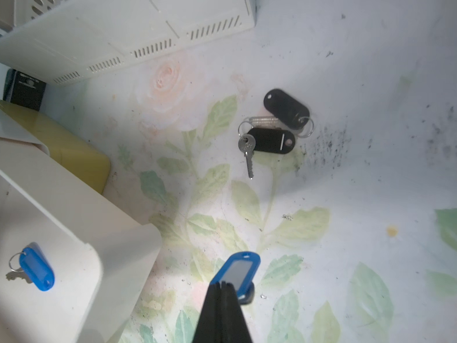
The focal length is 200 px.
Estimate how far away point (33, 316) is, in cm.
20.4
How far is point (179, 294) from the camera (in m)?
0.230
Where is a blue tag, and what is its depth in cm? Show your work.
Pixel: (37, 268)
Opposite edges: (24, 248), (49, 290)
Apparent size = √((49 - 24)² + (290 - 248)²) = 49 px
True size ≈ 4.9 cm
Distance from the camera = focal length · true size / apparent size = 200 · 4.9 / 49 = 20.0 cm
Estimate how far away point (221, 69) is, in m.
0.220
